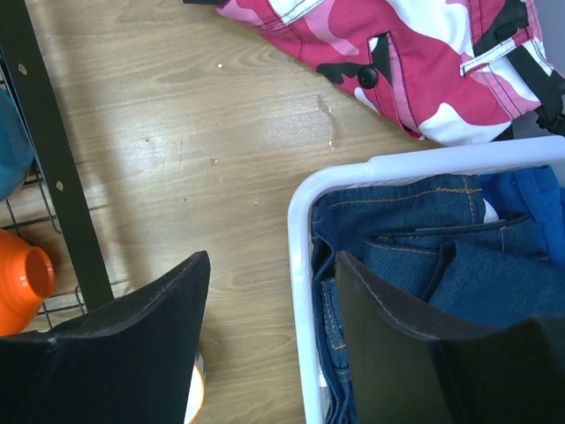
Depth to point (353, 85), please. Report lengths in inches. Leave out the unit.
12.3

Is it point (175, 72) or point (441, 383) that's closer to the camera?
point (441, 383)

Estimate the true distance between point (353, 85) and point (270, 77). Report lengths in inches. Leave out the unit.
3.1

